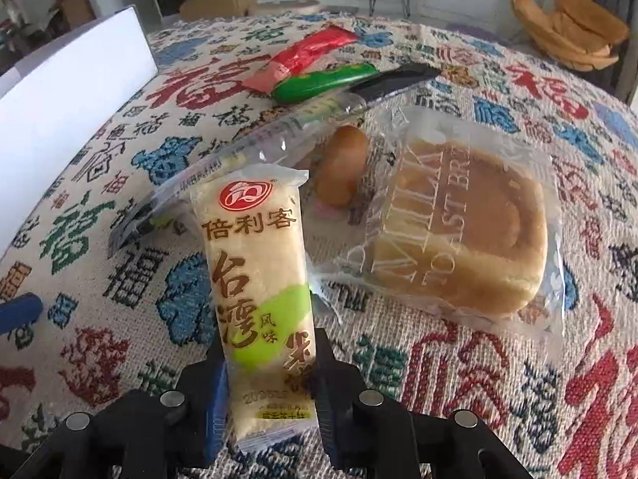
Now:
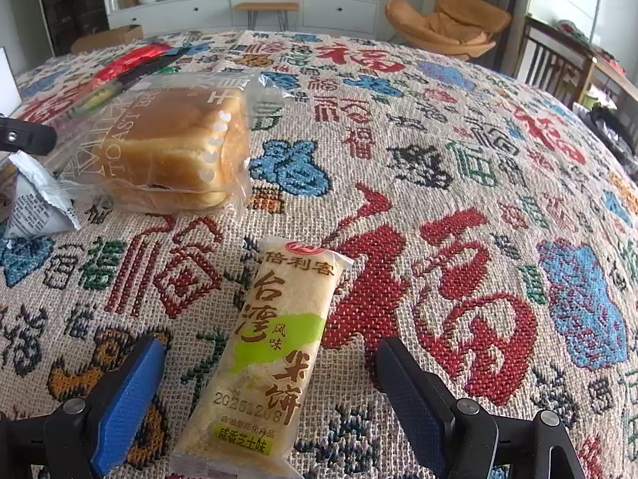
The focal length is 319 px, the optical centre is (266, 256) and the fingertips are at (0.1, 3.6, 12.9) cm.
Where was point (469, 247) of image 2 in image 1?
out of view
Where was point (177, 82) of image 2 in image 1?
[474, 146]
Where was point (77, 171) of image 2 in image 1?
[370, 267]
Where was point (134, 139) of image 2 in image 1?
[465, 249]
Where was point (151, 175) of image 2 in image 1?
[464, 291]
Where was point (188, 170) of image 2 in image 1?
[516, 303]
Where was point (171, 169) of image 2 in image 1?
[497, 294]
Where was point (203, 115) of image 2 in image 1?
[526, 223]
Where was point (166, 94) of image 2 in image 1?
[478, 168]
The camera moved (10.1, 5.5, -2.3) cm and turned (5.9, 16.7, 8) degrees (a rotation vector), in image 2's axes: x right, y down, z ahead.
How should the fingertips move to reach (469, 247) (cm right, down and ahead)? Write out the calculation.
Match in image 1: out of view, so can't triangulate
Depth ≈ 14.9 cm
Right of the camera ≈ 11.1 cm
Down from the camera ≈ -0.5 cm
Offset = (right, down, depth) - fingertips = (11.1, -0.5, 14.9) - (0.1, 3.6, 12.9) = (11.0, -4.1, 2.0) cm
Between the fingers? no
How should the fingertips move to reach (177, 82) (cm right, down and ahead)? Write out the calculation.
Match in image 1: (474, 146)
Lens distortion: too large to triangulate
Depth ≈ 16.1 cm
Right of the camera ≈ -5.2 cm
Down from the camera ≈ -10.2 cm
Offset = (right, down, depth) - fingertips = (-5.2, -10.2, 16.1) - (0.1, 3.6, 12.9) = (-5.3, -13.8, 3.2) cm
Between the fingers? no
